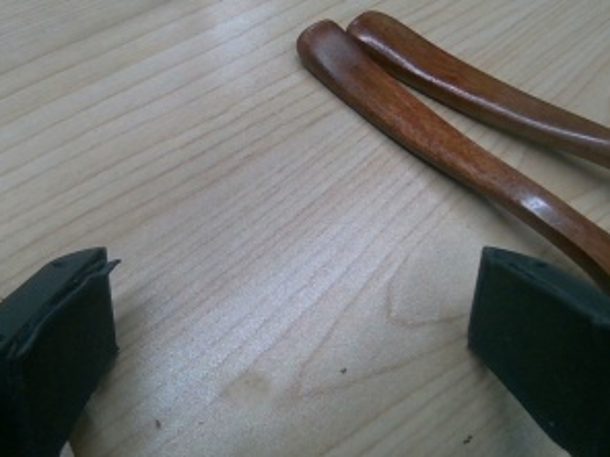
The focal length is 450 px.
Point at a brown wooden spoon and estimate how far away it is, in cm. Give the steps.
Pixel: (407, 56)
Endpoints: (506, 130), (525, 93)
Size in the image = sqrt((525 - 506)^2 + (130 - 93)^2) = 42 px
True size ≈ 1.2 cm
Distance from the camera = focal length * true size / size in the image = 450 * 1.2 / 42 = 12.9 cm
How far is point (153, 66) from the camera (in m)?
0.143
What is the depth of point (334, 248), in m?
0.113
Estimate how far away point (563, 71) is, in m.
0.143
